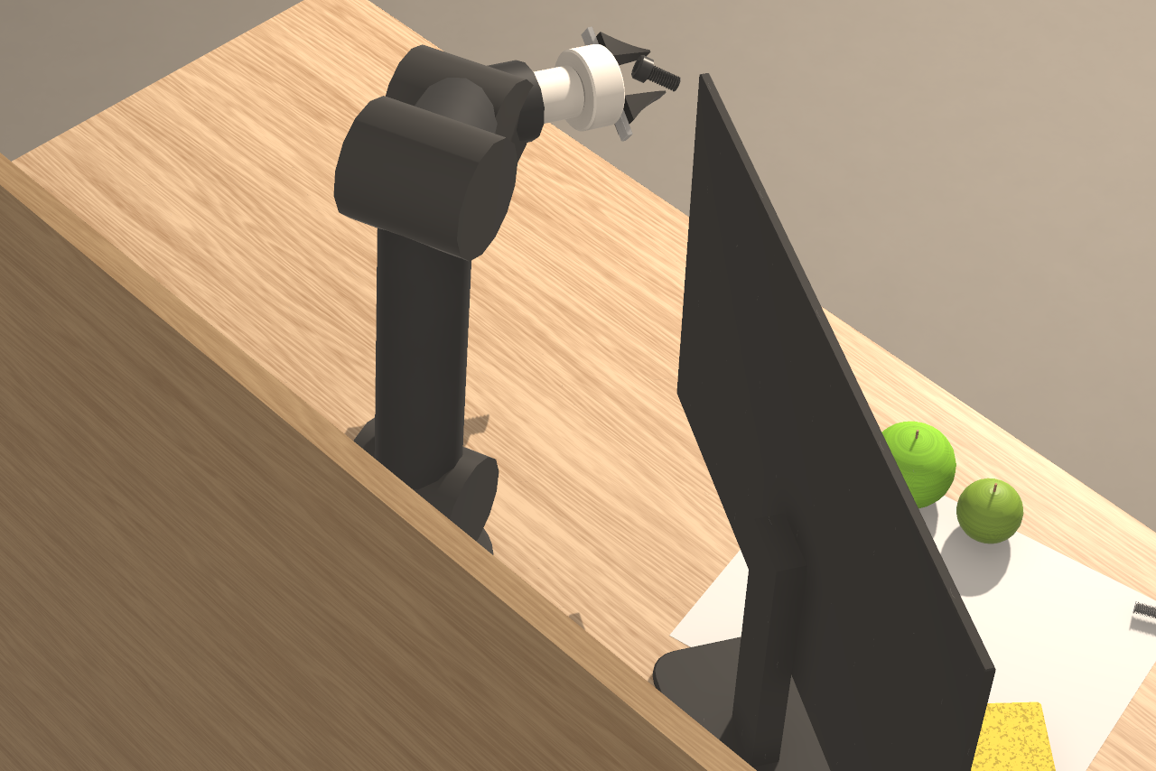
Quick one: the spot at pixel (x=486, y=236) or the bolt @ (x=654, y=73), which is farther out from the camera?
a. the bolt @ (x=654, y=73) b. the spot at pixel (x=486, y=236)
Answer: a
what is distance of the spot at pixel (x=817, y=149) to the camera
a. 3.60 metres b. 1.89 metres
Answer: a
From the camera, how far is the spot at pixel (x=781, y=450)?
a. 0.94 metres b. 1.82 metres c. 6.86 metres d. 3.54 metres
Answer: b
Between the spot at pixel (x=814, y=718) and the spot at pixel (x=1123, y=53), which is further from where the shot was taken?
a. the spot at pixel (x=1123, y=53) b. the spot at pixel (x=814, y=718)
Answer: a
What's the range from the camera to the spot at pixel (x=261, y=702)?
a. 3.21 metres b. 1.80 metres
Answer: b
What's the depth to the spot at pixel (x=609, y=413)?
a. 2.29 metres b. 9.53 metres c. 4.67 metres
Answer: a
